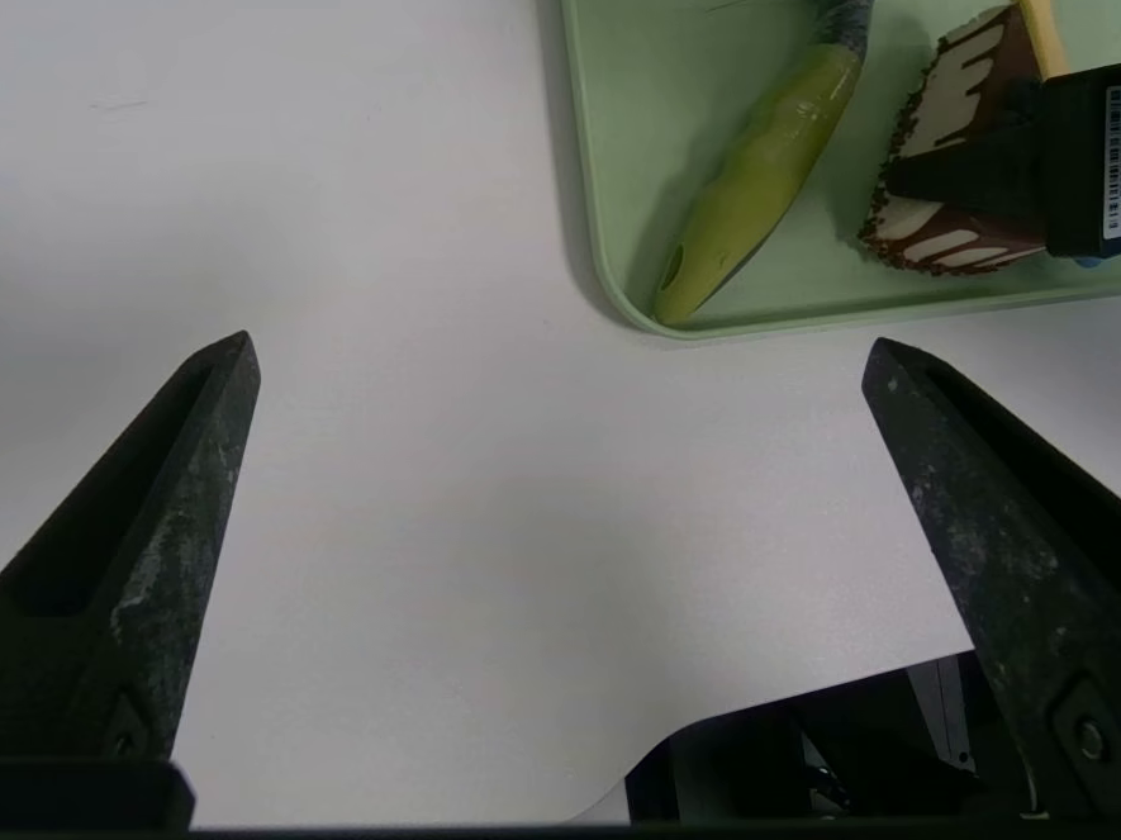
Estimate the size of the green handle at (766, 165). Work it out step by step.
Real size ≈ 11.8 cm
Endpoints: (666, 324), (841, 47)
Apparent size = √((841 - 666)² + (324 - 47)²) = 328 px
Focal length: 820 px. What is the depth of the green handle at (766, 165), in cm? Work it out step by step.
Depth = focal length × real size / apparent size = 820 × 11.8 / 328 = 29.5 cm
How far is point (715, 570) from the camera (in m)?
0.308
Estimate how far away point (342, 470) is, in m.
0.273
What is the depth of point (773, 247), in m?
0.314
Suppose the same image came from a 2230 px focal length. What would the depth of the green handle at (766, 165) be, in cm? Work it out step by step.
Depth = focal length × real size / apparent size = 2230 × 11.8 / 328 = 80.2 cm
